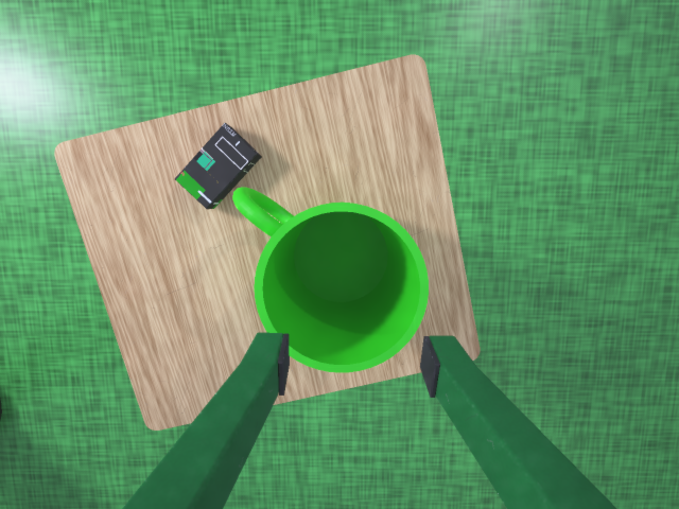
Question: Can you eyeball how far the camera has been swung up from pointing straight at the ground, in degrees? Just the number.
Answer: 8

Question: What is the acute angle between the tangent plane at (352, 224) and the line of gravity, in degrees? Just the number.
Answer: 90

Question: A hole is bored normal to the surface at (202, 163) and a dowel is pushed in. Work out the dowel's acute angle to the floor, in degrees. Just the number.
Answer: 90

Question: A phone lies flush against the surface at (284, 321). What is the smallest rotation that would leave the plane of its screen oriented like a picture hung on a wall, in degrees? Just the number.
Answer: 0

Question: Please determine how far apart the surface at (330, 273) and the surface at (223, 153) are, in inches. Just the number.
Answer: 5.0

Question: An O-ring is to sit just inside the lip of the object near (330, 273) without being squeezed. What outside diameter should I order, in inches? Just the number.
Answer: 3.2

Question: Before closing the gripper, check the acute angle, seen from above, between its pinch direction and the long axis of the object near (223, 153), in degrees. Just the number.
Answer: 47

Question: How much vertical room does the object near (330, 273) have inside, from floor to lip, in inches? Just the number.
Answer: 4.6

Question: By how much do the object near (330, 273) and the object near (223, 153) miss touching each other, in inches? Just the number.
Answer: 1.2

